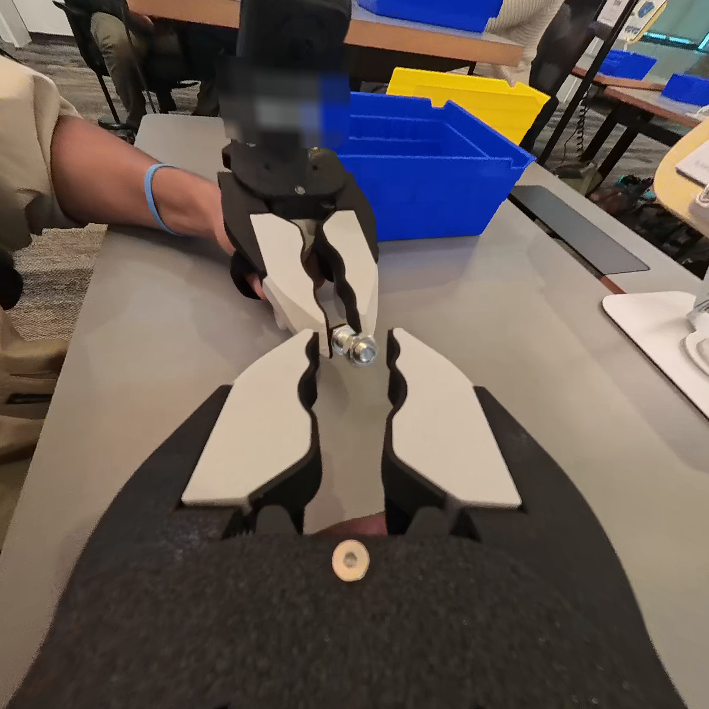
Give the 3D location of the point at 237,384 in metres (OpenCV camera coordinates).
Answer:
(-0.037, 0.009, 0.093)

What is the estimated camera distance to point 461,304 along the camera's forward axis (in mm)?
330

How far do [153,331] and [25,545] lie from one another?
0.507 ft

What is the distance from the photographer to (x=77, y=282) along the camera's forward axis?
1.25m

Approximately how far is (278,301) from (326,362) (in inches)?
4.08

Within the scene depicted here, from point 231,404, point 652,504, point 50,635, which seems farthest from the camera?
point 652,504

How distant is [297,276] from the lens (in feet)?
0.55

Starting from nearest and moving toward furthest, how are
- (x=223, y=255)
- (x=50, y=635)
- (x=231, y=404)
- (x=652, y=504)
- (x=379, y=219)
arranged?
(x=50, y=635)
(x=231, y=404)
(x=652, y=504)
(x=223, y=255)
(x=379, y=219)

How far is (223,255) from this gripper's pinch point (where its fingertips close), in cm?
25.5

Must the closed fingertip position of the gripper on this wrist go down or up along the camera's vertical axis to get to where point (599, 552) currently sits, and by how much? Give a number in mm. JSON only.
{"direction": "down", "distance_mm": 45}

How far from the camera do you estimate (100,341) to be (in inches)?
9.55

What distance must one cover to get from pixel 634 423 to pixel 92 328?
47.3 centimetres

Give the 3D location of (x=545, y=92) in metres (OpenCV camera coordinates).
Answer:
(0.745, -1.018, 1.158)

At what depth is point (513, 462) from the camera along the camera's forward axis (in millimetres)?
70

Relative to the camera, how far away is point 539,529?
0.06 meters

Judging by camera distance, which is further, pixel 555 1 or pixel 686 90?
pixel 686 90

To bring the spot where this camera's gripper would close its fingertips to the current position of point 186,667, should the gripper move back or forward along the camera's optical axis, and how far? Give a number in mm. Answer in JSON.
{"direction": "back", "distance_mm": 105}

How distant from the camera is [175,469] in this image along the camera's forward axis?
0.222ft

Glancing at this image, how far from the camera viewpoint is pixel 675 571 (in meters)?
0.19

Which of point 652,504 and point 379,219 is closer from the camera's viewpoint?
point 652,504

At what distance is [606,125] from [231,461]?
333.1 centimetres

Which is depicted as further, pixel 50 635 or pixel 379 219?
pixel 379 219

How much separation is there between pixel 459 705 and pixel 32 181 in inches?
16.93

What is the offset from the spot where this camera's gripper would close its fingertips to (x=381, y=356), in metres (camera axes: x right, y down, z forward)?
(0.025, 0.011, 0.128)

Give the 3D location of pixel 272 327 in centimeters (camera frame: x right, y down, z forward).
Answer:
(-7.6, -2.5, 27.5)

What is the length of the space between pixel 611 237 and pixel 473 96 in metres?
0.34

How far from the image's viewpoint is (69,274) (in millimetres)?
1270
